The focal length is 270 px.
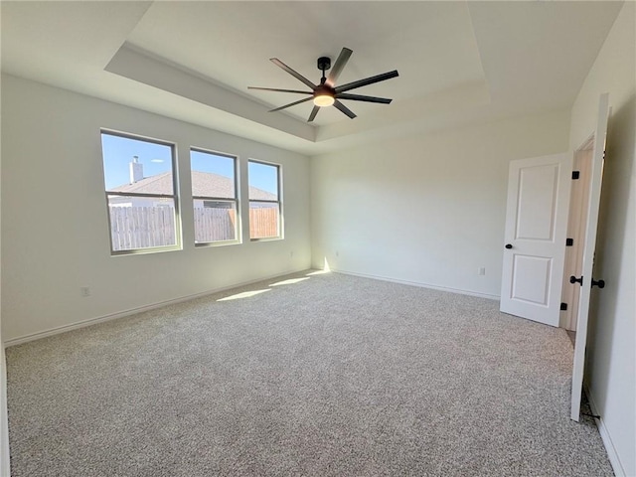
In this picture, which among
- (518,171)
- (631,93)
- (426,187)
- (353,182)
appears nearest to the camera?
(631,93)

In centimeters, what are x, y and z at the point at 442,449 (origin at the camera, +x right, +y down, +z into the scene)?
(70, 118, 152)

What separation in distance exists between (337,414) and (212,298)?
10.1 feet

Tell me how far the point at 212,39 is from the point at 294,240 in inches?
159

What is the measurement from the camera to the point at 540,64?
2.47 metres

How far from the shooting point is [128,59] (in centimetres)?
273

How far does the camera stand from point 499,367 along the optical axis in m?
2.32

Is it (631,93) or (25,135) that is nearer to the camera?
(631,93)

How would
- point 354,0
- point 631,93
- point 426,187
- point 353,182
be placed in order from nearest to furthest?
point 631,93
point 354,0
point 426,187
point 353,182

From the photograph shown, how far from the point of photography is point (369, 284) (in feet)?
16.5

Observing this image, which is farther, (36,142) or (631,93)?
(36,142)

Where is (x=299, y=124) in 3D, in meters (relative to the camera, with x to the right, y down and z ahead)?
(-0.33, -2.02, 4.82)

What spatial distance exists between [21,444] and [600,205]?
4127 millimetres

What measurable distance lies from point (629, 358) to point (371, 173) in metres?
4.42

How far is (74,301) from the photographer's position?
3.15 meters

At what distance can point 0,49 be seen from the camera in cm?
221

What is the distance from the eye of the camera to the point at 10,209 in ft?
8.86

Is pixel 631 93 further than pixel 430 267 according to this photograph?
No

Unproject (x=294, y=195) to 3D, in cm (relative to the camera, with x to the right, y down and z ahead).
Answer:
(-52, -95, 598)

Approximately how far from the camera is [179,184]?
4.05 m

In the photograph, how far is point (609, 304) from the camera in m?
1.72

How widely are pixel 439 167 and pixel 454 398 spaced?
3641 millimetres

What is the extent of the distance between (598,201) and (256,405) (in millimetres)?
2517
